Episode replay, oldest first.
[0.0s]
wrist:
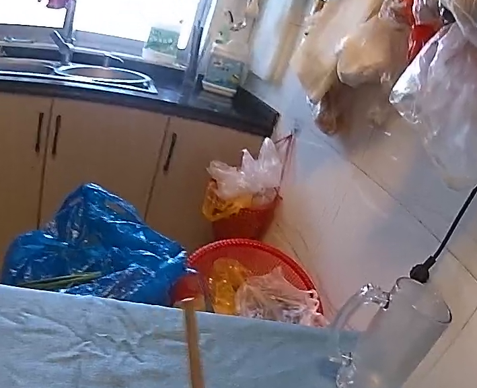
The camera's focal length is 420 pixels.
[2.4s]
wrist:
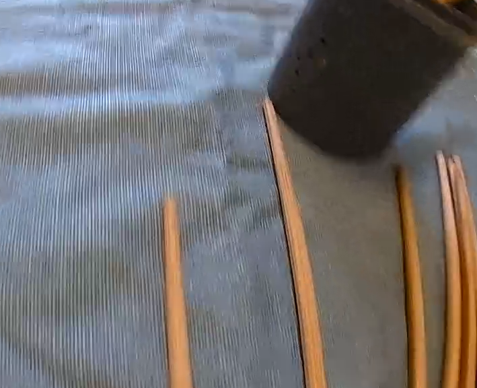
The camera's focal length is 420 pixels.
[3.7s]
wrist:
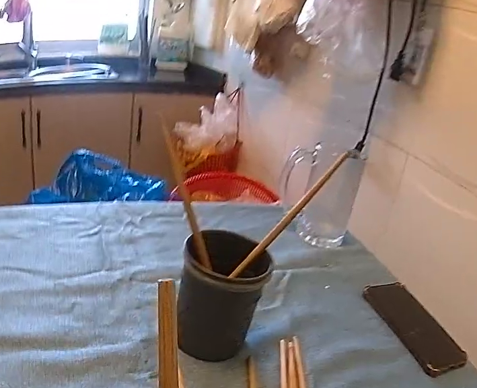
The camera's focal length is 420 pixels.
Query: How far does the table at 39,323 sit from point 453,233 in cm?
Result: 63.6
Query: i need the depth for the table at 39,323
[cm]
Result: 35.9
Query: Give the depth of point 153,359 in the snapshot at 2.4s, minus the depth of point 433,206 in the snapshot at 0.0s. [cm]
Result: -56.1
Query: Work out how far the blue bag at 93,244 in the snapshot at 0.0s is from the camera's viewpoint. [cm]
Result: 75.8
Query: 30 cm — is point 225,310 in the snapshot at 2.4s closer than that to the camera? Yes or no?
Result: Yes
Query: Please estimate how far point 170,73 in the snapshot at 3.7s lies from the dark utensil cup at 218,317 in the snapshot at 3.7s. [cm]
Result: 161.2
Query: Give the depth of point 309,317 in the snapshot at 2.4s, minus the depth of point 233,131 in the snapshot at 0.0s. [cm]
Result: -120.8
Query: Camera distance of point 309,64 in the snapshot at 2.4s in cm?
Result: 18.5
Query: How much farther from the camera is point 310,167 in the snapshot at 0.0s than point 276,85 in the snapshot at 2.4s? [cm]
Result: 90.7
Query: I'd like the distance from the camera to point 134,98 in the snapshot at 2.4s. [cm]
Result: 19.1
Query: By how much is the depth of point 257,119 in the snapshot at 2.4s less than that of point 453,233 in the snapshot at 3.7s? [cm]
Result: 43.6
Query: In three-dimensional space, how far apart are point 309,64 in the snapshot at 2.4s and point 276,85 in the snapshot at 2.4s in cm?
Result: 2.9
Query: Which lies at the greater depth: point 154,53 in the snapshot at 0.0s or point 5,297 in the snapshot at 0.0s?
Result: point 154,53 in the snapshot at 0.0s
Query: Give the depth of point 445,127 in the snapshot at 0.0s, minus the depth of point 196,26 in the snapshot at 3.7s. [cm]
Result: -114.6
